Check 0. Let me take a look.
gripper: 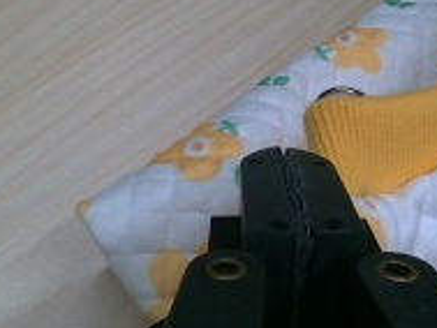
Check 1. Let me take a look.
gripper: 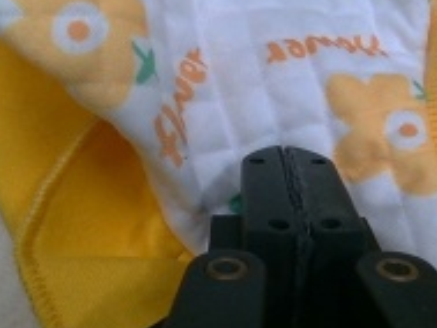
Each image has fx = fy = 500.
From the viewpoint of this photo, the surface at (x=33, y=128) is 0.097 m away.
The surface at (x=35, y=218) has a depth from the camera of 0.092 m.
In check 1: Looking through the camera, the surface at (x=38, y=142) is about 0.096 m away.
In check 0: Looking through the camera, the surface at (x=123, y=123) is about 0.195 m away.
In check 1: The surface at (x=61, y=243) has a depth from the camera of 0.093 m.
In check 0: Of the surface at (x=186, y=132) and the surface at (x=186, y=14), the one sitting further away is the surface at (x=186, y=14).
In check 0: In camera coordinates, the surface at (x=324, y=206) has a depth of 0.078 m.
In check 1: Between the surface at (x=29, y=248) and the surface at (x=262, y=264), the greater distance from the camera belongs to the surface at (x=29, y=248).
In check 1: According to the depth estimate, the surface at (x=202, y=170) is 0.094 m from the camera.
